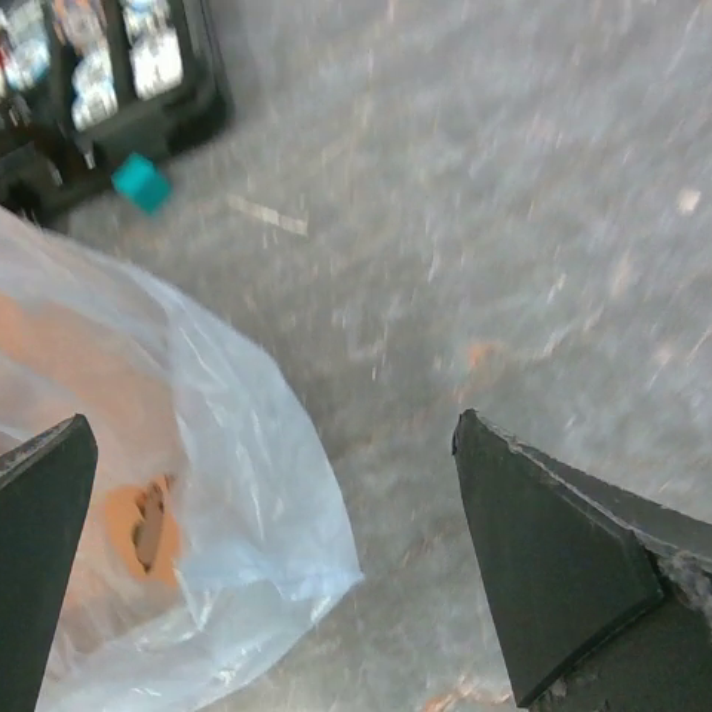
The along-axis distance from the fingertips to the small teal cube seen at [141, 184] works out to 28.1 centimeters.
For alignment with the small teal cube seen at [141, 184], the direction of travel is left.
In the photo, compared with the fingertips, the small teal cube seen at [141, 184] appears higher.
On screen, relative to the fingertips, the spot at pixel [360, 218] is higher.
